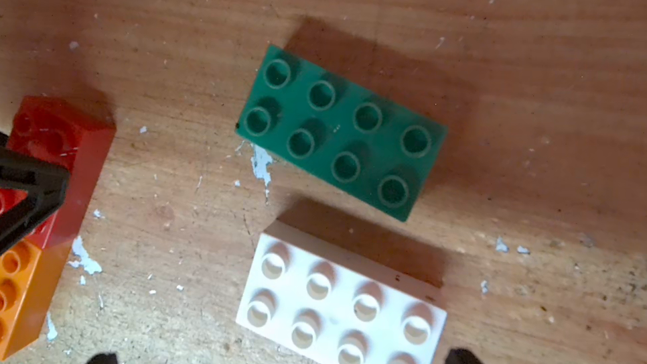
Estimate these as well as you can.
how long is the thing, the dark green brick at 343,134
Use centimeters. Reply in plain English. In the real world, the longest dimension of the dark green brick at 343,134 is about 6.3 cm.
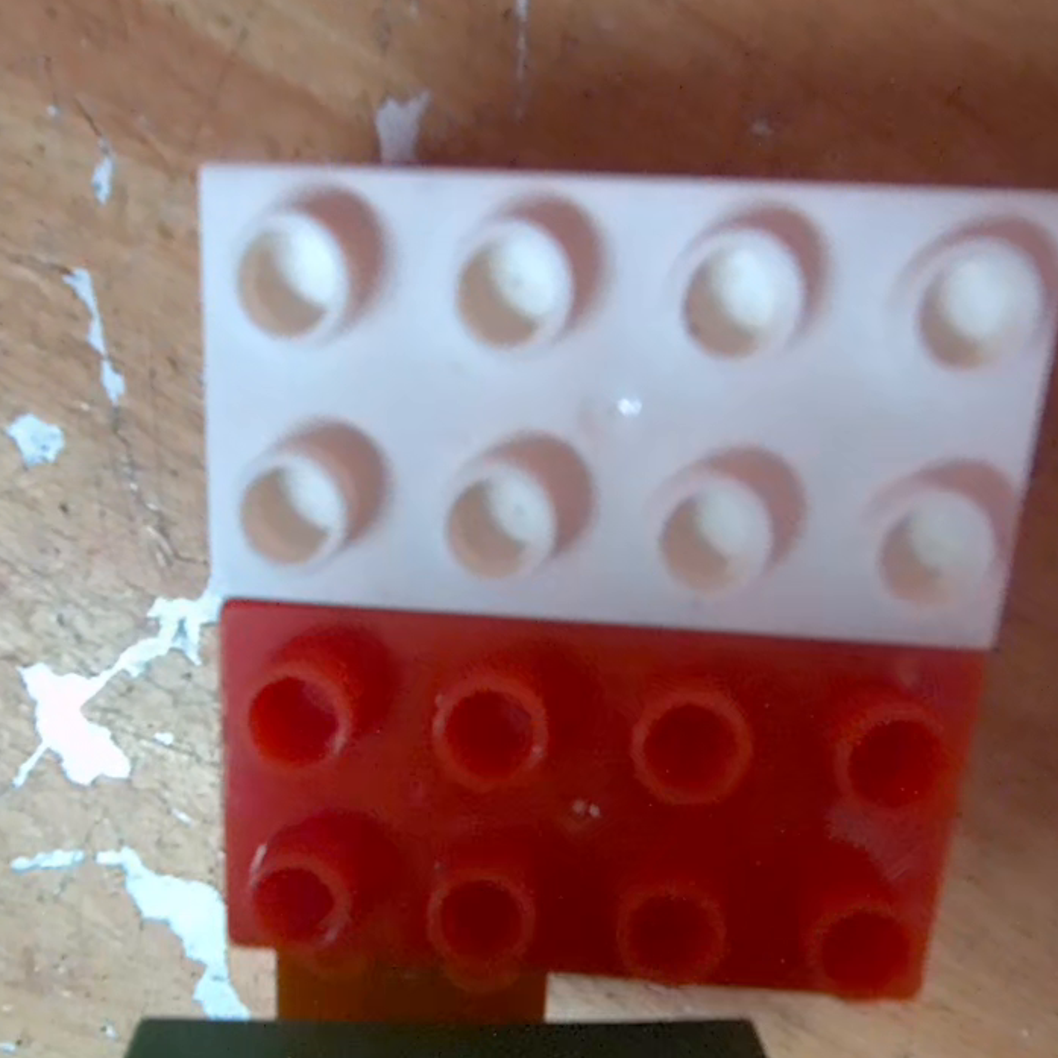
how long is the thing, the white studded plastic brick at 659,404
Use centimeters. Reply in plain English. In the real world, the longest dimension of the white studded plastic brick at 659,404 is about 6.6 cm.
